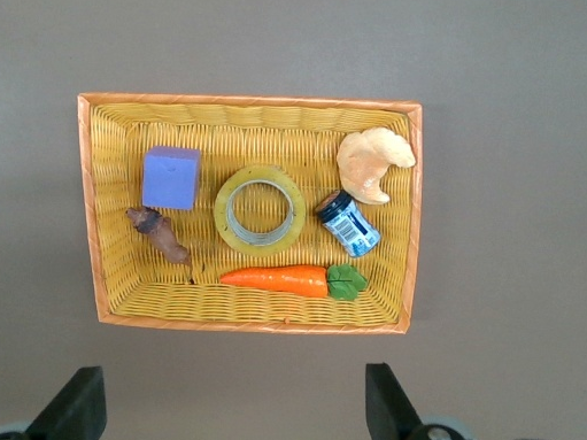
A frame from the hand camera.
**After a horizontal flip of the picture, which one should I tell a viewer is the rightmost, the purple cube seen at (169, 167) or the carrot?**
The purple cube.

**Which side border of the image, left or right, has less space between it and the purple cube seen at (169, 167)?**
Left.

